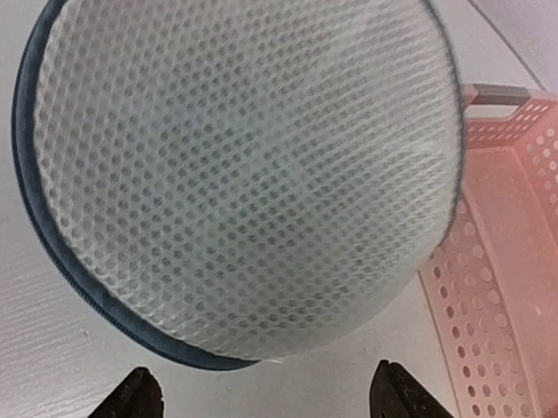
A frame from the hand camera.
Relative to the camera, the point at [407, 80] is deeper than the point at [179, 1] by 1.3 in.
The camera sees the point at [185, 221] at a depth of 4.5 in.
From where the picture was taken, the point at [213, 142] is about 4.5 in away.
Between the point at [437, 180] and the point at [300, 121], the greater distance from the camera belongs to the point at [437, 180].
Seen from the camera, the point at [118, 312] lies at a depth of 4.2 in.
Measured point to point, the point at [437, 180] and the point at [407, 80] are 1.6 in apart.
